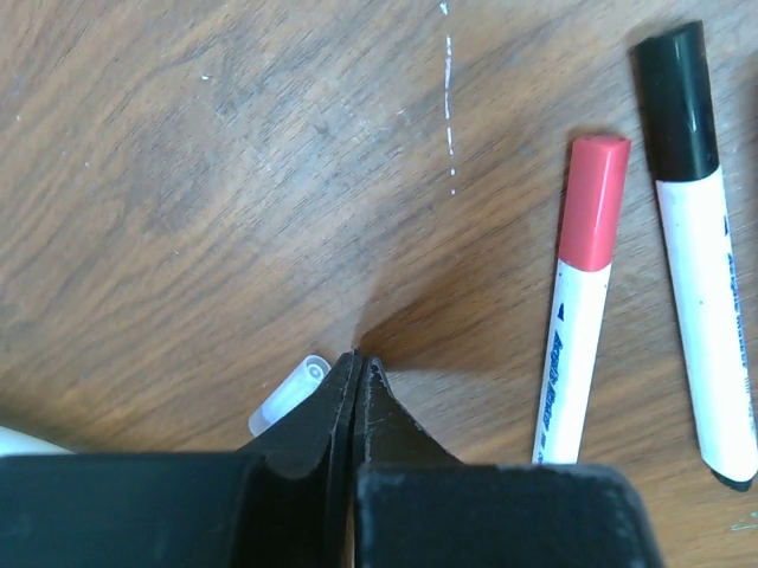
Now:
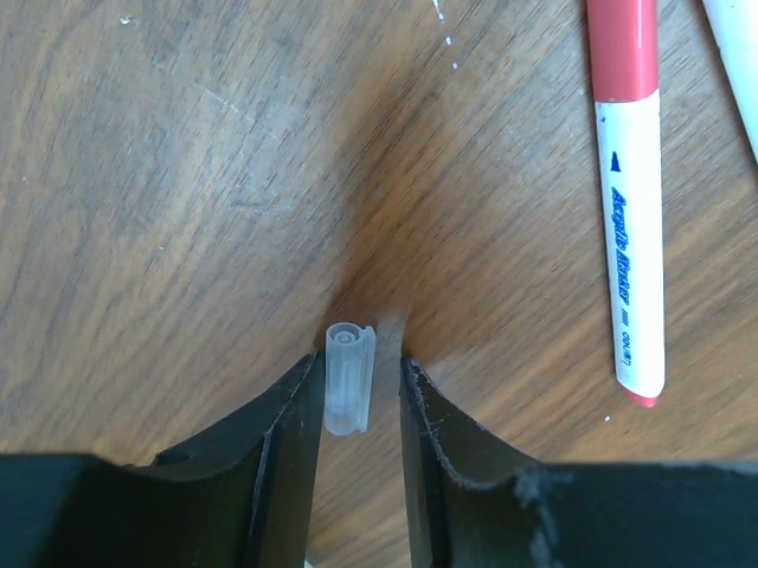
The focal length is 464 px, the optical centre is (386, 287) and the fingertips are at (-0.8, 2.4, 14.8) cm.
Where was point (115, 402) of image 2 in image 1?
[96, 362]
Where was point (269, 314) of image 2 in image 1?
[248, 334]
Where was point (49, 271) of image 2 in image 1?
[80, 240]
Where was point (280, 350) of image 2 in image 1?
[248, 367]
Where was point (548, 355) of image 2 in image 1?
[475, 448]
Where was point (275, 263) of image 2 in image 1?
[264, 295]
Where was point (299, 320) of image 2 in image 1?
[271, 348]
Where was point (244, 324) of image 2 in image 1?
[225, 336]
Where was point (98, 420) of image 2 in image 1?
[77, 373]
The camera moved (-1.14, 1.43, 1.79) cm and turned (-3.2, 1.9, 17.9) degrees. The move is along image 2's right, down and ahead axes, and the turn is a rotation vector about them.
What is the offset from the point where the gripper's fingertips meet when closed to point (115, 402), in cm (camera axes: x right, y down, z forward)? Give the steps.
In image 1: (96, 362)
Lens distortion: small
With the camera's turn undone = (96, 362) rotated by (3.2, -1.9, -17.9) degrees = (112, 426)
Parallax in y = 426 - 402 = 24 px
Pixels from centre = 426 - 287 = 139 px
Depth = (focal length × move down - pixels from centre × move ahead) / parallax = (464 × 1.43 - 139 × 1.79) / 24 = (663.52 - 248.81) / 24 = 414.71 / 24 = 17.3 cm
Right of the camera ≈ -10.3 cm
Down from the camera ≈ 4.4 cm
Offset = (right, down, depth) - fingertips = (-10.3, 4.4, 17.3) - (-0.8, 2.4, 14.8) = (-9.5, 2.0, 2.5) cm
Between the fingers? no
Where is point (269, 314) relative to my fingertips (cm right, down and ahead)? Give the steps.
In image 1: (248, 334)
Lens distortion: small
With the camera's turn undone = (248, 334) rotated by (3.2, -1.9, -17.9) degrees = (250, 351)
Parallax in y = 351 - 314 = 37 px
Pixels from centre = 351 - 287 = 64 px
Depth = (focal length × move down - pixels from centre × move ahead) / parallax = (464 × 1.43 - 64 × 1.79) / 37 = (663.52 - 114.56) / 37 = 548.96 / 37 = 14.8 cm
Right of the camera = (x - centre x) × depth / focal length = (269 - 386) × 14.8 / 464 = -3.7 cm
Down from the camera = (y - centre y) × depth / focal length = (314 - 287) × 14.8 / 464 = 0.9 cm
Offset = (right, down, depth) - fingertips = (-3.7, 0.9, 14.8) - (-0.8, 2.4, 14.8) = (-2.9, -1.5, 0.0) cm
Between the fingers? maybe
